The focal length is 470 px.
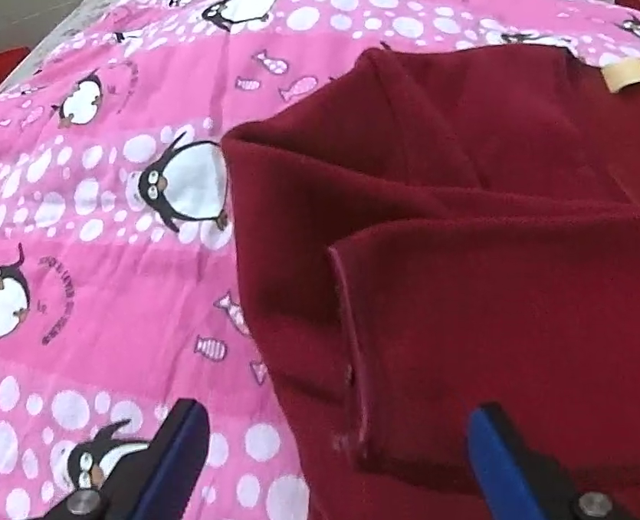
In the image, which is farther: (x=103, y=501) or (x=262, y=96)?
(x=262, y=96)

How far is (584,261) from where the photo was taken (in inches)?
6.26

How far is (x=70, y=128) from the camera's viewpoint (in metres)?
0.247

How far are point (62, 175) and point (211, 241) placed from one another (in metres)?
0.107

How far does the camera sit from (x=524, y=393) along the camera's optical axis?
137 mm

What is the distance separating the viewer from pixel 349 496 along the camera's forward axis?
0.126 meters

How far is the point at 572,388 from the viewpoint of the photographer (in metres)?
0.136

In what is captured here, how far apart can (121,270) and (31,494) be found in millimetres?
112

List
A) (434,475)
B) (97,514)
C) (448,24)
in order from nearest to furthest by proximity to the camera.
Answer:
(97,514), (434,475), (448,24)

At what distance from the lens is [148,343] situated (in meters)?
0.190

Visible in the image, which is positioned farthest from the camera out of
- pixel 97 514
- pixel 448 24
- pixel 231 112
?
pixel 448 24

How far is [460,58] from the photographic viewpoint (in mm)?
198

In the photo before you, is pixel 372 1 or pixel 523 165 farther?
pixel 372 1

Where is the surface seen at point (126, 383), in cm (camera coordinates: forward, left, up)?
(18.0, 8.1, -5.0)

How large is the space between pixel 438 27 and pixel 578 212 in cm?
15.0

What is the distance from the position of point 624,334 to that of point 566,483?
0.095 meters

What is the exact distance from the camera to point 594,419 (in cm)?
12.7

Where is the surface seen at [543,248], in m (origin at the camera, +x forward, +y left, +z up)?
(0.160, -0.082, 0.005)

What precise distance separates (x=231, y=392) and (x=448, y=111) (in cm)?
14.7

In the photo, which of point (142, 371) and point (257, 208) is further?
point (142, 371)

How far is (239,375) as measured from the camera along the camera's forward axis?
18.4cm

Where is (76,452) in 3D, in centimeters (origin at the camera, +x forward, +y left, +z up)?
(16.4, 10.2, -7.8)

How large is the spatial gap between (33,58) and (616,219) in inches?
27.52
